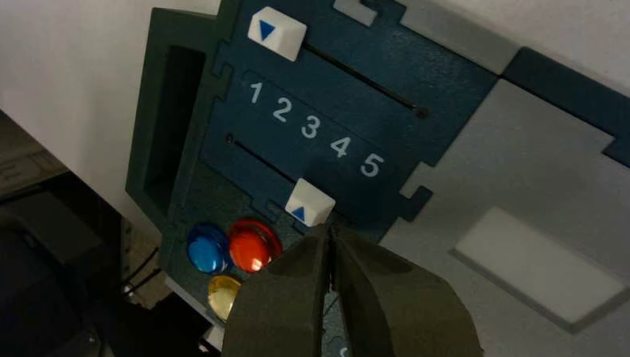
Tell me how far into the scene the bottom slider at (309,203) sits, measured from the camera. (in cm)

14.2 centimeters.

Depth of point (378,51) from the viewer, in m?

0.121 meters.

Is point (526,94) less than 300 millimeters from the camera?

Yes.

